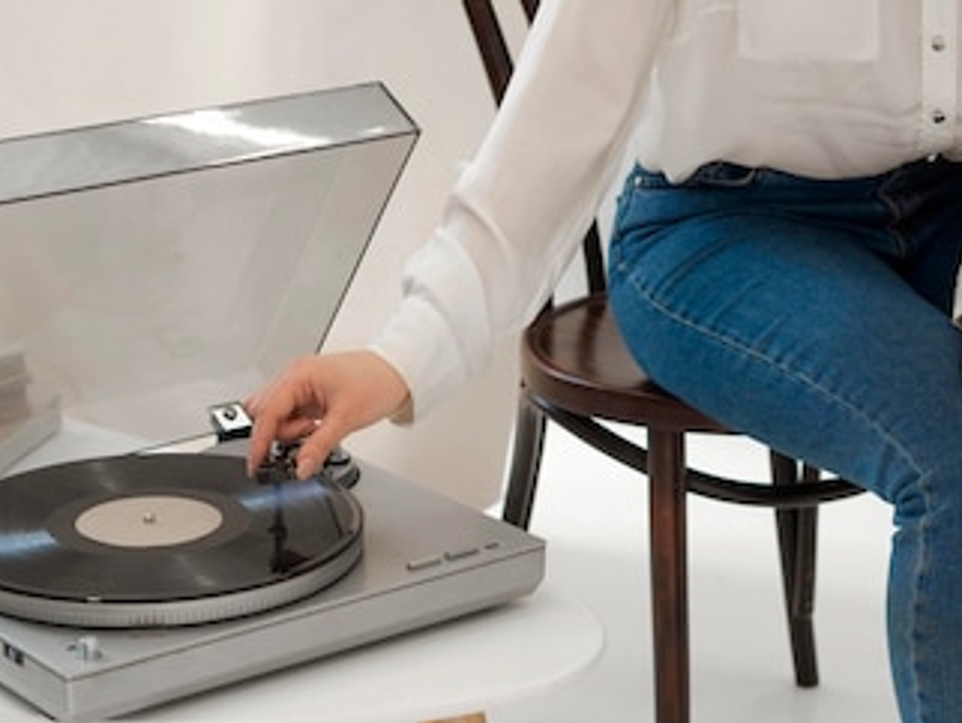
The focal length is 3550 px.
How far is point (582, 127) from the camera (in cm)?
268.6
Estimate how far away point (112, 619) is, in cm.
236.9
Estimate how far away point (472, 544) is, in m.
2.498
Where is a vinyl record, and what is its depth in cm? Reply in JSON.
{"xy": [145, 541], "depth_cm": 248.5}
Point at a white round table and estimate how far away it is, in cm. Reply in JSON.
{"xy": [319, 697], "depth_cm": 236.6}
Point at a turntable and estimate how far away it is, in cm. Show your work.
Position in the image: (130, 409)
Opposite edges: (4, 145), (262, 673)
Size in the image = sqrt((262 - 4)^2 + (673 - 145)^2) = 588 px
Physical size ≈ 41.3 cm
Depth = focal length * physical size / size in the image = 3550 * 41.3 / 588 = 249.3 cm
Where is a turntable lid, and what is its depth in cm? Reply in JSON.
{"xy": [97, 289], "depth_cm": 254.2}
